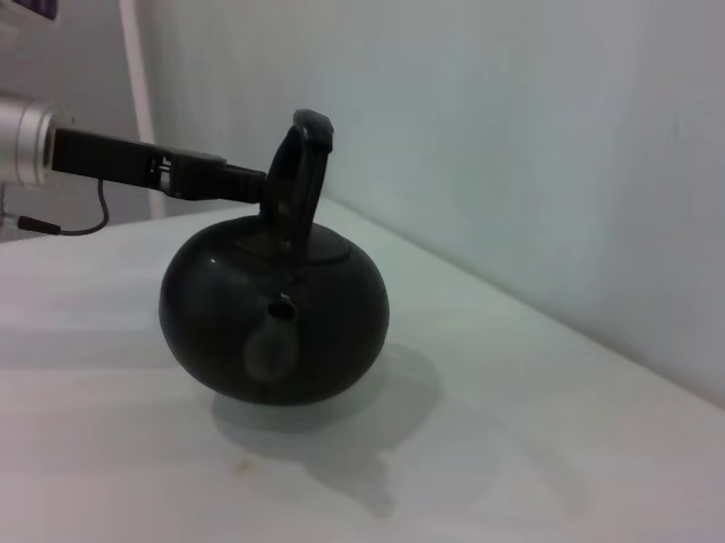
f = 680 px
The additional distance from the camera to the pale wall at (510, 136), beyond the spot at (579, 472), is sixteen centimetres.
In this photo, of the spot at (461, 293) and the spot at (352, 279), the one closer to the camera is the spot at (352, 279).
In camera coordinates, the spot at (465, 401) has a depth of forty-three centimetres.
Of the spot at (687, 380) and the teapot at (272, 317), the lower depth value goes to the teapot at (272, 317).
